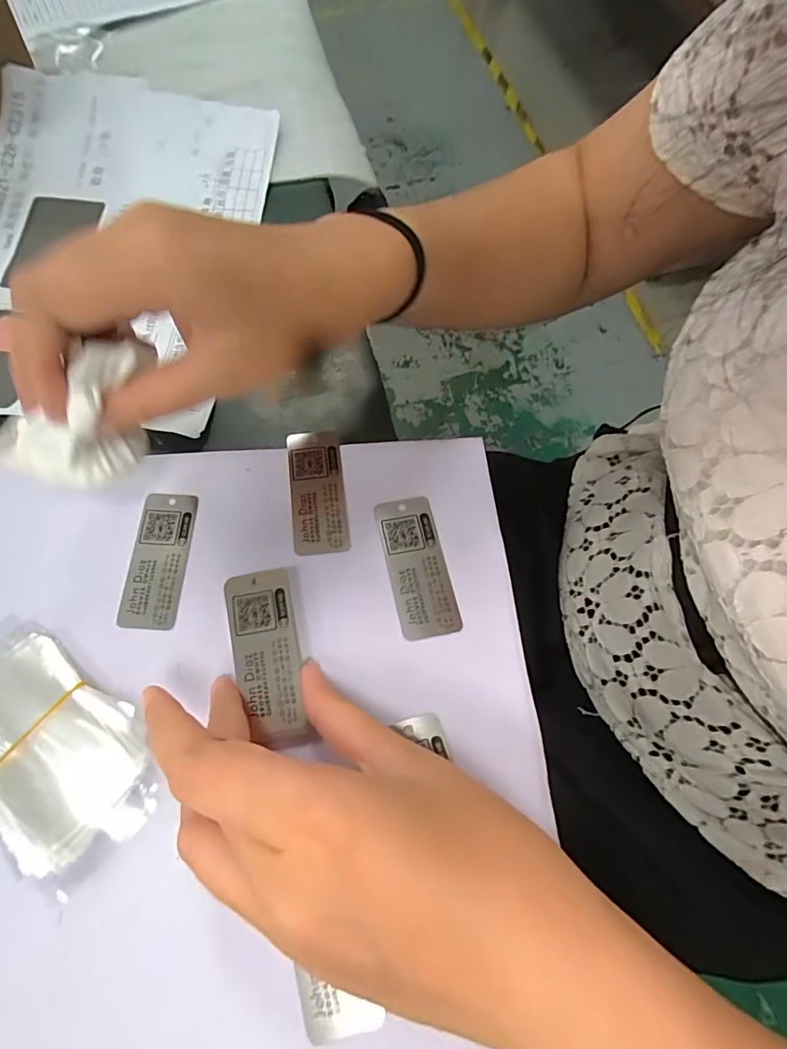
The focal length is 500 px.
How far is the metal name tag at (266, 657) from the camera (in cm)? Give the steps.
Edges: (256, 572), (279, 746)
True size ≈ 7.8 cm
Size in the image = √((279 − 256)² + (746 − 572)²) = 176 px
Depth = focal length × true size / size in the image = 500 × 7.8 / 176 = 22.2 cm
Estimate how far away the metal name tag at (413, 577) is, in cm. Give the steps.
Edges: (401, 500), (434, 638)
True size ≈ 6.8 cm
Size in the image = √((434 − 401)² + (638 − 500)²) = 142 px
Depth = focal length × true size / size in the image = 500 × 6.8 / 142 = 23.9 cm
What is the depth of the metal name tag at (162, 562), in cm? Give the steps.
Edges: (171, 494), (144, 630)
True size ≈ 6.8 cm
Size in the image = √((171 − 144)² + (630 − 494)²) = 139 px
Depth = focal length × true size / size in the image = 500 × 6.8 / 139 = 24.5 cm
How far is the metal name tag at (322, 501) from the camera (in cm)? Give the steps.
Edges: (311, 433), (321, 555)
True size ≈ 6.3 cm
Size in the image = √((321 − 311)² + (555 − 433)²) = 122 px
Depth = focal length × true size / size in the image = 500 × 6.3 / 122 = 25.8 cm
